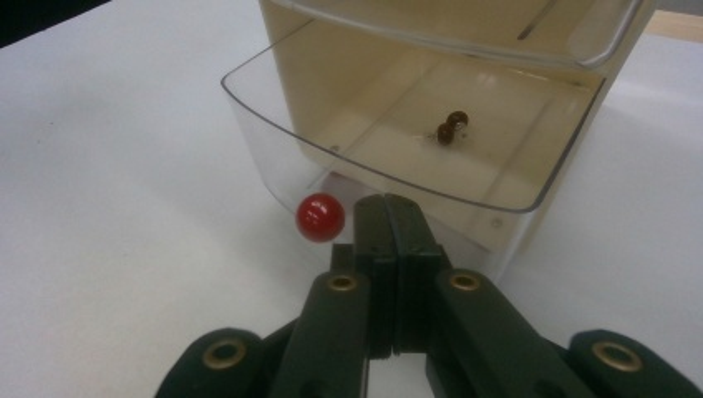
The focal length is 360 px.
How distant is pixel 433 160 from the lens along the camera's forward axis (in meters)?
0.194

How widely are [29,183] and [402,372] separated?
263 millimetres

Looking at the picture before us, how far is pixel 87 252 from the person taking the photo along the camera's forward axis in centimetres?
19.5

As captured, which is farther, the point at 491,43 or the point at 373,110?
the point at 373,110

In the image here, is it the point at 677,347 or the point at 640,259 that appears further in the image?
the point at 640,259

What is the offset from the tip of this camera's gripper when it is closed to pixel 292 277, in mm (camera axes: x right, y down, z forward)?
(-37, 32, 63)

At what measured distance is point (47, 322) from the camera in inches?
6.75

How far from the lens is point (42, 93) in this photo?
0.308 meters

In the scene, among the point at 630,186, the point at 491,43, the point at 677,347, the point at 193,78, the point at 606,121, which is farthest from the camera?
the point at 193,78

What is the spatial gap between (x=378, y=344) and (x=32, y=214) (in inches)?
9.69

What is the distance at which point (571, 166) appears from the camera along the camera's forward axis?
0.205m

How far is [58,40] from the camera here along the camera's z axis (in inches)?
14.62

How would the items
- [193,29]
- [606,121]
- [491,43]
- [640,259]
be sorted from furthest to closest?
[193,29], [606,121], [640,259], [491,43]

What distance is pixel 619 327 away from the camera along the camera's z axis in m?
0.148

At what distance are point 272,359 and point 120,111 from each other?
29.5 cm

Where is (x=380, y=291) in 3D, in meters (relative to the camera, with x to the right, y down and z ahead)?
(0.006, 0.019, 0.074)

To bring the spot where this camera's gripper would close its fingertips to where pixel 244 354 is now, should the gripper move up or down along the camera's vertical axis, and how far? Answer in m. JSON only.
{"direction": "down", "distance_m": 0.017}

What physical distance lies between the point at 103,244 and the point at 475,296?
20.9 centimetres

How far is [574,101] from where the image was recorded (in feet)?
0.695

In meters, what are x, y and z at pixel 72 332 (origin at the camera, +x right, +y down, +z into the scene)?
(-0.130, 0.062, 0.167)

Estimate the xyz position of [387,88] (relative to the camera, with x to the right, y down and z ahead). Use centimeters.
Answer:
(2.3, -7.0, 22.8)

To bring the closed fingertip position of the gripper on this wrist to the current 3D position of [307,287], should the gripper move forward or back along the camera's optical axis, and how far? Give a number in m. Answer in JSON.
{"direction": "forward", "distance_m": 0.059}

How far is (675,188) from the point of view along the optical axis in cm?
19.0

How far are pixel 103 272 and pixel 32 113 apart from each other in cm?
19.7

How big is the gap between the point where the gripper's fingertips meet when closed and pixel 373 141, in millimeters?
101

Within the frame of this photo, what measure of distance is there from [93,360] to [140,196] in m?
0.097
